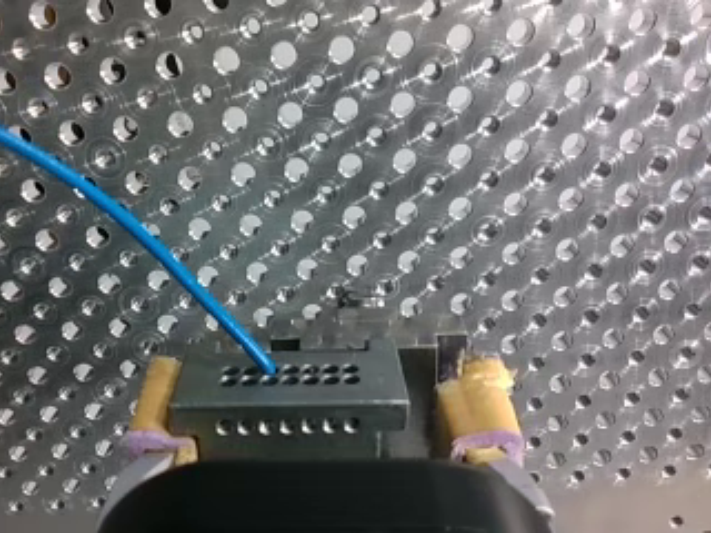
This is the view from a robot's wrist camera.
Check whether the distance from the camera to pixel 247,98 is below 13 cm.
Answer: Nope
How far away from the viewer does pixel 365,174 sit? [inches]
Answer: 11.3 in
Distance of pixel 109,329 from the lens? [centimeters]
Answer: 31.7 cm
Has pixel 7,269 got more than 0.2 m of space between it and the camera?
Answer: Yep
